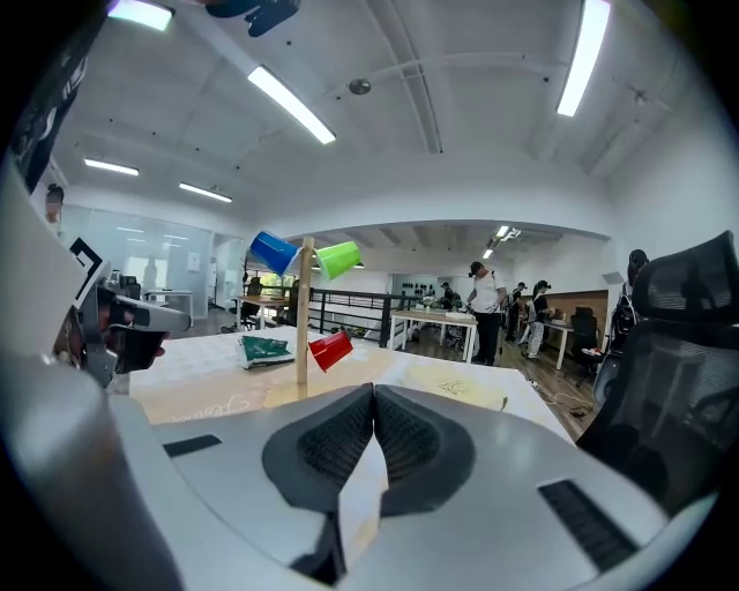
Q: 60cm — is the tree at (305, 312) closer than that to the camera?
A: yep
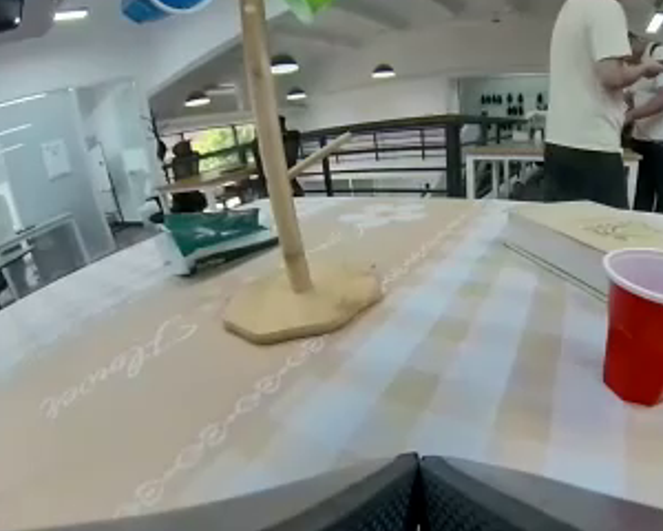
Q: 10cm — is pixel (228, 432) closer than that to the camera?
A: nope
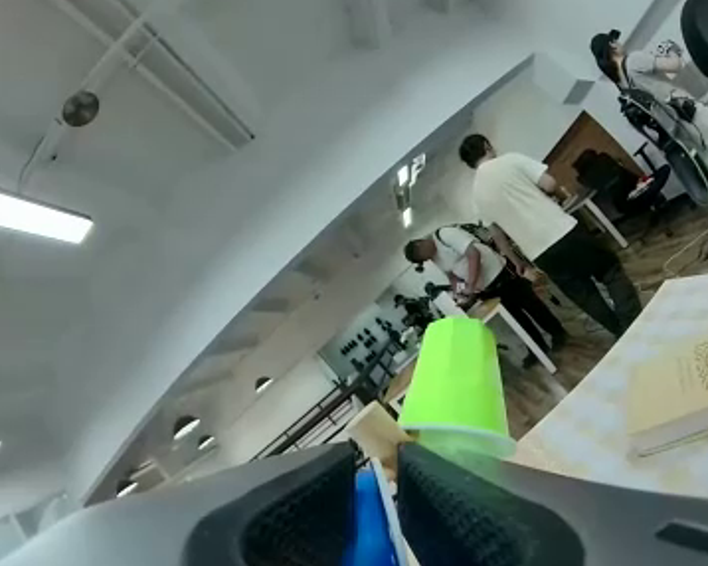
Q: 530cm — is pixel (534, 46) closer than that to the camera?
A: yep
